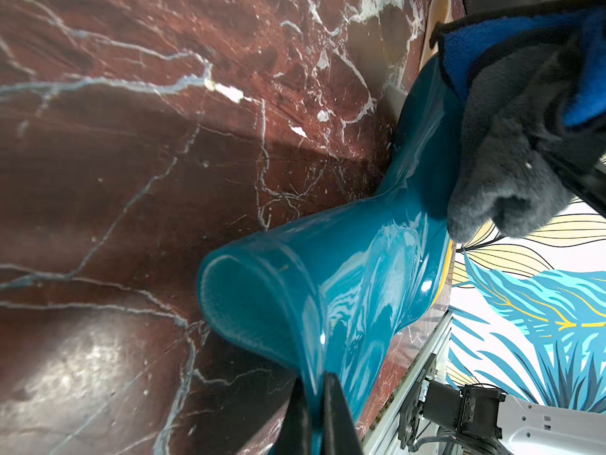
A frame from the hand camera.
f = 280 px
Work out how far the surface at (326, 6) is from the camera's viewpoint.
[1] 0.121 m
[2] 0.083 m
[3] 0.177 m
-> [3] 0.177 m
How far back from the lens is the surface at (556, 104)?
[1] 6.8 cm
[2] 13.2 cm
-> [2] 13.2 cm
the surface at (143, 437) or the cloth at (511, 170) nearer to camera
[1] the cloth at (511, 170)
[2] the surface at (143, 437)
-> [2] the surface at (143, 437)
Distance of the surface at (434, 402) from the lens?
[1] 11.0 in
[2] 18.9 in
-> [2] 18.9 in
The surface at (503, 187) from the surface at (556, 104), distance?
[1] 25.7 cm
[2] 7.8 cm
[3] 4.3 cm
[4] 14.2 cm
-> [3] 4.3 cm
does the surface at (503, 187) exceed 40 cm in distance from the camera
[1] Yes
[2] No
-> [2] No
